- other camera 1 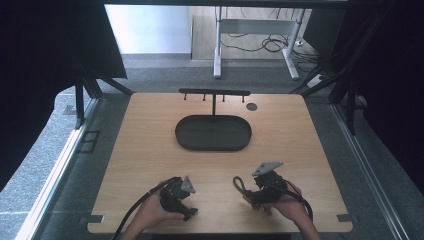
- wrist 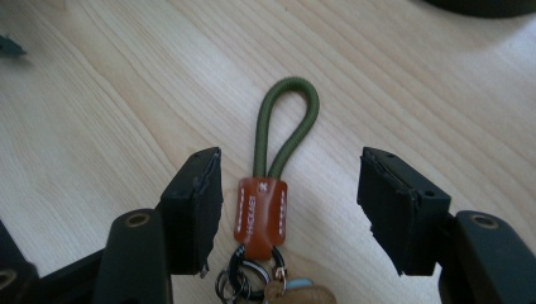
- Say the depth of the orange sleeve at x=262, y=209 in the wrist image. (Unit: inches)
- 5.4 inches
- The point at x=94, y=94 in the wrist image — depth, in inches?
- 6.7 inches
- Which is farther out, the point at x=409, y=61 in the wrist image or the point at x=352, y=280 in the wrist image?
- The point at x=409, y=61 in the wrist image
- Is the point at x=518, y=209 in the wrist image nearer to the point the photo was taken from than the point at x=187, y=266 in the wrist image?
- No
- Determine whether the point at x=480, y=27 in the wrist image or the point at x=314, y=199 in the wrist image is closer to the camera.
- The point at x=314, y=199 in the wrist image
